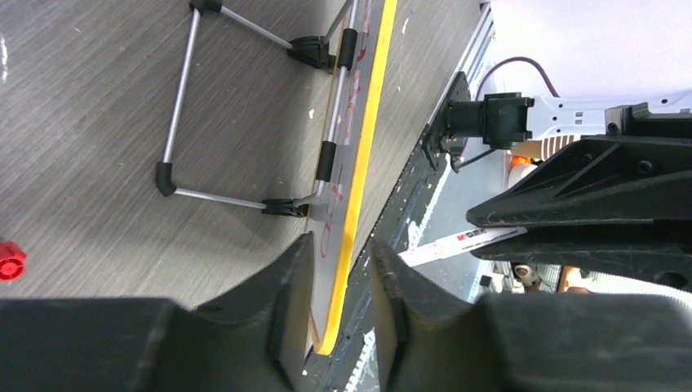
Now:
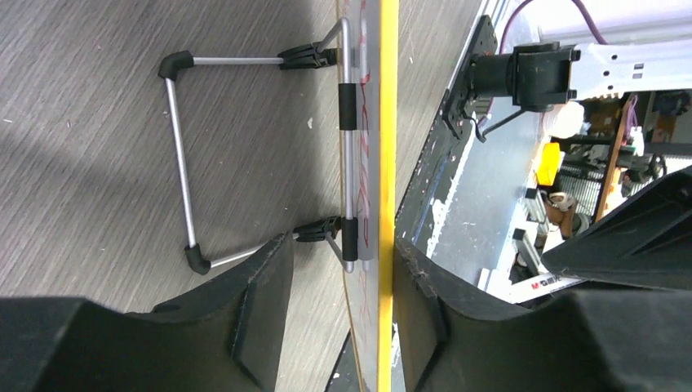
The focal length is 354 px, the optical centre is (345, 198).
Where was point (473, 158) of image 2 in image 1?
[447, 192]
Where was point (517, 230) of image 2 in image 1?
[484, 277]
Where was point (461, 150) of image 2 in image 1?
[436, 181]
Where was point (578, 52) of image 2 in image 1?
[533, 100]
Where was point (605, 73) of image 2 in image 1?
[554, 118]
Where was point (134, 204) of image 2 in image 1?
[155, 133]
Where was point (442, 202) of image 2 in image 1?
[417, 225]
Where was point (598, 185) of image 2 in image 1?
[559, 265]
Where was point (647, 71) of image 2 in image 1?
[585, 118]
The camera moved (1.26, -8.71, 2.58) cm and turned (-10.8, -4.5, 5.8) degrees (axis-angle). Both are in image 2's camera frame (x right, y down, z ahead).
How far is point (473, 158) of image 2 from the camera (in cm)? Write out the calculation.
In image 1: (447, 192)
Lens distortion: small
Corrected for the turn = (447, 192) rotated by (10.8, 4.5, -5.8) degrees = (476, 111)
Parallax in y = 111 − 158 = -47 px
Pixels from centre = 111 − 198 = -87 px
Depth = (focal length × move down − pixels from centre × move ahead) ÷ parallax = (354 × (-8.71) − (-87) × 2.58) ÷ (-47) = (-3083.34 − (-224.46)) ÷ (-47) = -2858.88 ÷ (-47) = 60.8 cm
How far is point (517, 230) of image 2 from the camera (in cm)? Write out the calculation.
In image 1: (484, 277)
Lens distortion: small
Corrected for the turn = (484, 277) rotated by (10.8, 4.5, -5.8) degrees = (518, 195)
Parallax in y = 195 − 230 = -35 px
Pixels from centre = 195 − 198 = -3 px
Depth = (focal length × move down − pixels from centre × move ahead) ÷ parallax = (354 × (-8.71) − (-3) × 2.58) ÷ (-35) = (-3083.34 − (-7.74)) ÷ (-35) = -3075.6 ÷ (-35) = 87.9 cm
